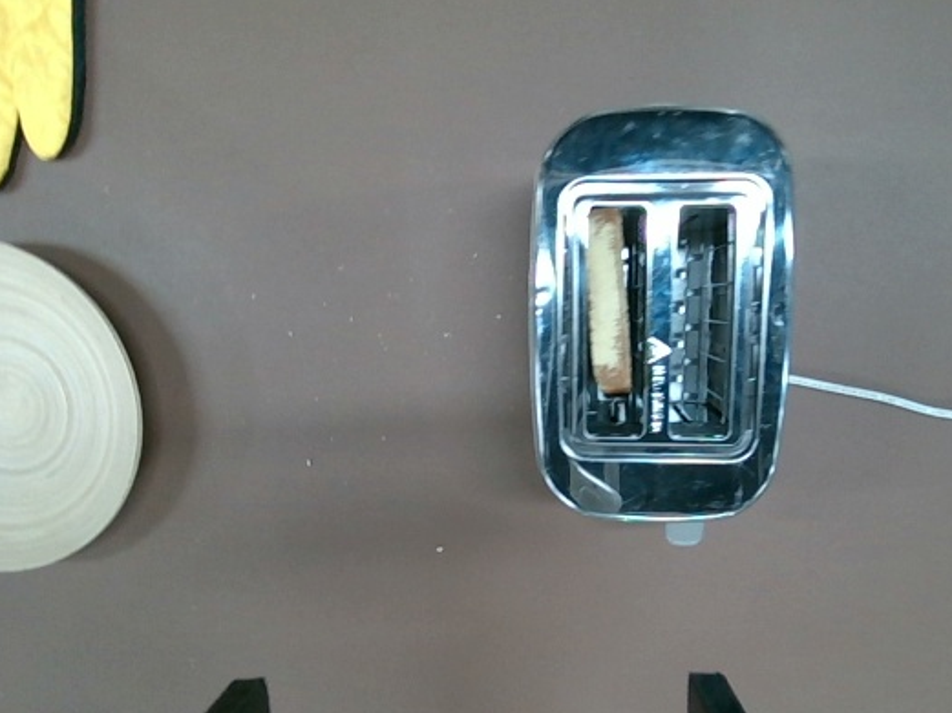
Input: If the camera wanted to lean toward the toaster, which way would it lean, right or left?
Output: right
Input: A card covers exactly one half of the image, left or right. Which half must it be if the toaster is showing?
Output: left
